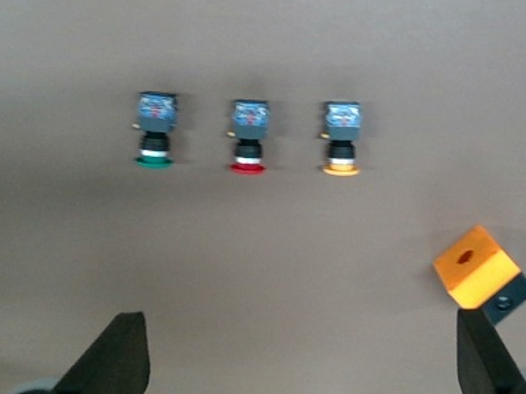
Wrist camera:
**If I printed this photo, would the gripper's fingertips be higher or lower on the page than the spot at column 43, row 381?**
Higher.

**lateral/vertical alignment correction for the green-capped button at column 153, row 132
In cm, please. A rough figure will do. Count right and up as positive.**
(-18, 1)

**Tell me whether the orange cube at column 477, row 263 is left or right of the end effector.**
right

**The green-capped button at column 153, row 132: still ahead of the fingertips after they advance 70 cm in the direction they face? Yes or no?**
No.

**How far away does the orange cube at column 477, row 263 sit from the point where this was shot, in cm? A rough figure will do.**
55

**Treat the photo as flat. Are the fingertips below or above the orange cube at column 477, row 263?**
Below.

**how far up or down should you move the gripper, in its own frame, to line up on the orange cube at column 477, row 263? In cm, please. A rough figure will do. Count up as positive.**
-13

